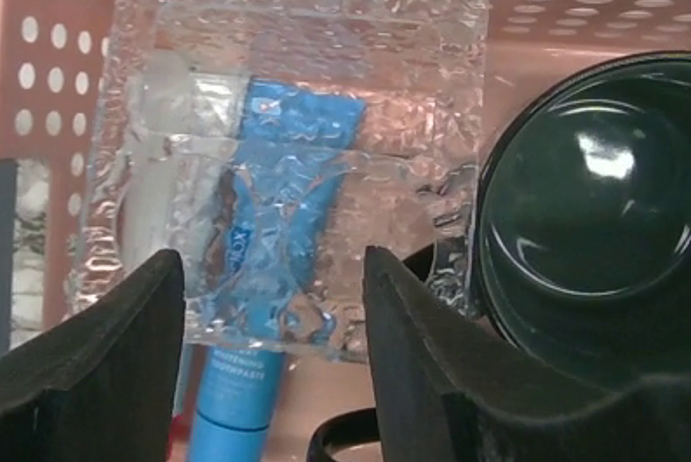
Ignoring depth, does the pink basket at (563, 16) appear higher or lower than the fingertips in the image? higher
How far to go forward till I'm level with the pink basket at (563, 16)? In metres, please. 0.089m
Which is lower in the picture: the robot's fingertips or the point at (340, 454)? the point at (340, 454)
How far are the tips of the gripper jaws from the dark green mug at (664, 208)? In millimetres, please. 162mm
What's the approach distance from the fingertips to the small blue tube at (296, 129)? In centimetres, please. 9.7cm
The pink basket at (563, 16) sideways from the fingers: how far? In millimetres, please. 87mm right
